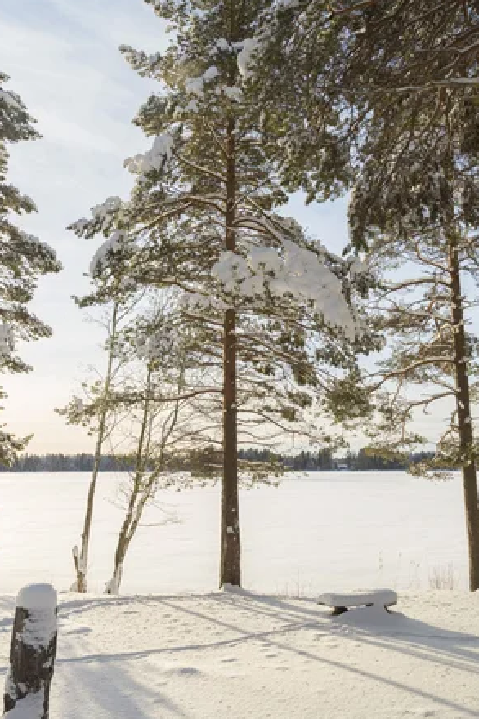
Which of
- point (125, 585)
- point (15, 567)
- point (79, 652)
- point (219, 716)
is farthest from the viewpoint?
point (15, 567)

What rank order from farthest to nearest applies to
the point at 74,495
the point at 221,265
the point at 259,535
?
the point at 74,495 → the point at 259,535 → the point at 221,265

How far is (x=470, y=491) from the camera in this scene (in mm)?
13066

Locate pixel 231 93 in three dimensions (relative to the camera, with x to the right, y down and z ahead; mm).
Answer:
(-101, -3305, 7200)

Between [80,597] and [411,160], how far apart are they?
27.2ft

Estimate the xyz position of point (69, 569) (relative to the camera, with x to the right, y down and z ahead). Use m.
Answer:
(-6.31, 7.74, 22.37)

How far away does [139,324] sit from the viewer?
37.6 feet

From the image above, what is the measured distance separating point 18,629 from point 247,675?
251 cm

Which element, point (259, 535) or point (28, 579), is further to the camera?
point (259, 535)

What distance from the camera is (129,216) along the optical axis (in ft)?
33.5

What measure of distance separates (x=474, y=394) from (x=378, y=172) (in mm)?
7883

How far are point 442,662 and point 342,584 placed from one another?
12.6 meters

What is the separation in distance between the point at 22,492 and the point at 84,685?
79181 mm

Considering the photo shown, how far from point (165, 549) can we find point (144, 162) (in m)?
21.4

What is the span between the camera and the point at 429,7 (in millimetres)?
6091

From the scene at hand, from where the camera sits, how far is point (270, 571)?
21.3 m

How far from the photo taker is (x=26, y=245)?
11.7 meters

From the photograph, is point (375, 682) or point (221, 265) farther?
point (221, 265)

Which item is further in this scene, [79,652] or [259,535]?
[259,535]

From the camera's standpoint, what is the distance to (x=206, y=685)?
5.21m

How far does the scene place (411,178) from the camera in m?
7.06

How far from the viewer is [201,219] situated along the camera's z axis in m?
11.8

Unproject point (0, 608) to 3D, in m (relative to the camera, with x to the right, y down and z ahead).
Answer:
(-3.62, 3.76, 9.16)
